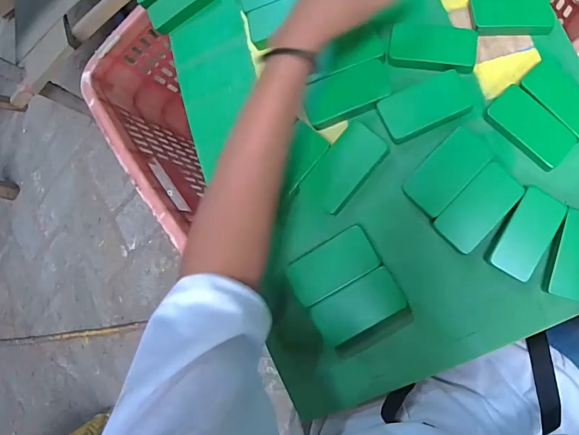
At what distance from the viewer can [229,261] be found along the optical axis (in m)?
0.312

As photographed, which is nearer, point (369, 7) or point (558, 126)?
point (369, 7)

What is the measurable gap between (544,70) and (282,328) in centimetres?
35.5

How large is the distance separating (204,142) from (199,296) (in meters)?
0.213

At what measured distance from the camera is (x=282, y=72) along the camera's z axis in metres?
0.316

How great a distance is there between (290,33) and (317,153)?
0.121 m

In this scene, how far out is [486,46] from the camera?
1.260ft

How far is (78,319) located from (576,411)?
39.56 inches

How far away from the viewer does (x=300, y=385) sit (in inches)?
16.03

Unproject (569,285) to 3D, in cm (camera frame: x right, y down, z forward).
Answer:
(24.4, 5.7, 32.4)

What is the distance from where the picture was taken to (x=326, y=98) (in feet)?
1.311

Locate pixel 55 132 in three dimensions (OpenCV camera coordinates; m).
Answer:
(-0.645, -0.239, 1.041)

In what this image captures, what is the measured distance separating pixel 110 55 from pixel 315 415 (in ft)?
1.673

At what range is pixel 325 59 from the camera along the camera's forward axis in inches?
15.77

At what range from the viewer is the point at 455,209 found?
14.40 inches

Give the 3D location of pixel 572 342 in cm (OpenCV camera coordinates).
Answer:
(30.9, 13.5, 39.5)

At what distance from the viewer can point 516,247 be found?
34.8 centimetres

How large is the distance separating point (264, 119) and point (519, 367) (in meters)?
0.367

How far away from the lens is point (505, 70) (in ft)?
1.232
